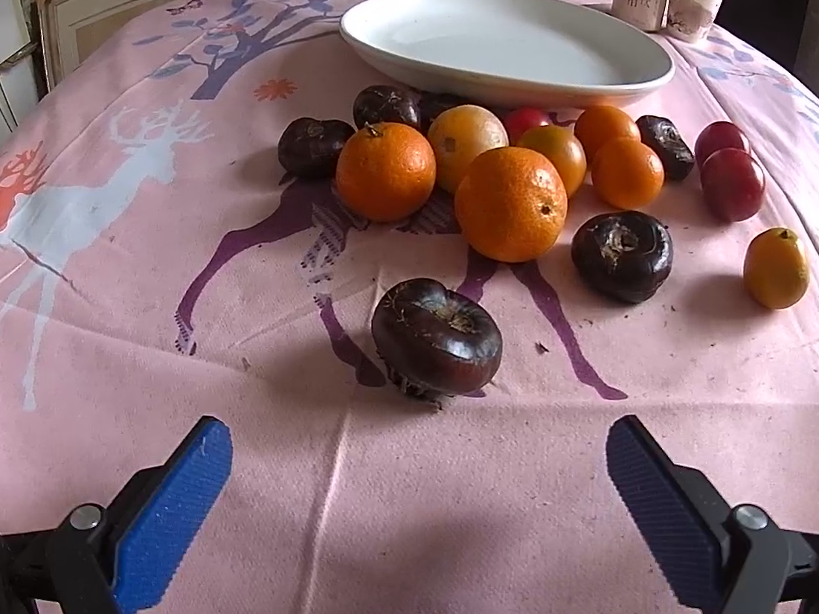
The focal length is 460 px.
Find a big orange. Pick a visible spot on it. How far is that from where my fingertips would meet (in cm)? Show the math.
Where the fingertips would meet: pixel (417, 414), depth ≈ 13.1 cm
Big orange: pixel (508, 205), depth ≈ 16.4 cm
Ahead = object depth - fingertip depth = 16.4 - 13.1 = 3.3 cm
Right of the fingertips ≈ 3.3 cm
Down from the fingertips ≈ -6.7 cm
Distance = sqrt(ahead^2 + right^2 + down^2) = sqrt(3.3^2 + 3.3^2 + (-6.7)^2) = 8.2 cm
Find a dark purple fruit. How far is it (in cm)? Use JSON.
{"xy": [310, 145], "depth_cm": 21.7}
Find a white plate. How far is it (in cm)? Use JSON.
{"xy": [504, 48], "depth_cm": 33.5}
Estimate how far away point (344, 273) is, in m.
0.187
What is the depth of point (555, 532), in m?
0.116
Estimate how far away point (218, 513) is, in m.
0.121
